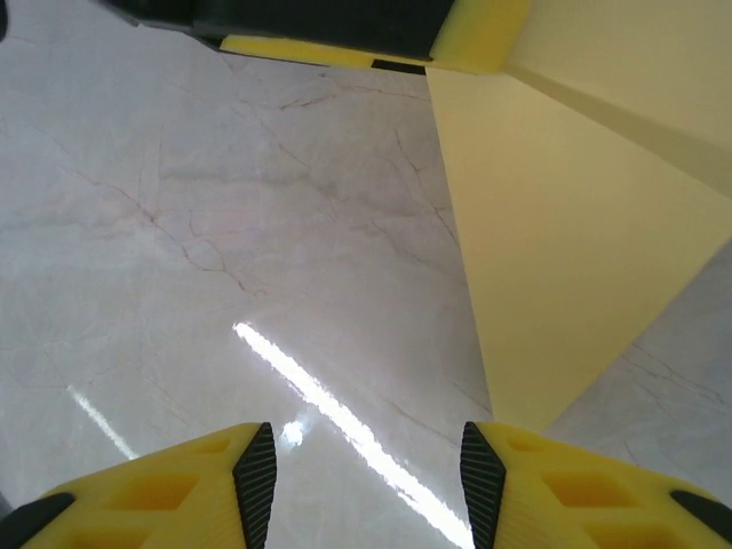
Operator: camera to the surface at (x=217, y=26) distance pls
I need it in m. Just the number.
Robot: 0.064
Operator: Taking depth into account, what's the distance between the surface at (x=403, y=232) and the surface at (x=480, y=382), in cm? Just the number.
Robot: 5.3
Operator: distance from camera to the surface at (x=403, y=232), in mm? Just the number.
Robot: 148
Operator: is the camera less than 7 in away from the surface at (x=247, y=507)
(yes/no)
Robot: Yes.
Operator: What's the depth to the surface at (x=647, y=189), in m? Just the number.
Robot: 0.122
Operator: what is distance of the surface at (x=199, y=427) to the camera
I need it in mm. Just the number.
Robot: 172
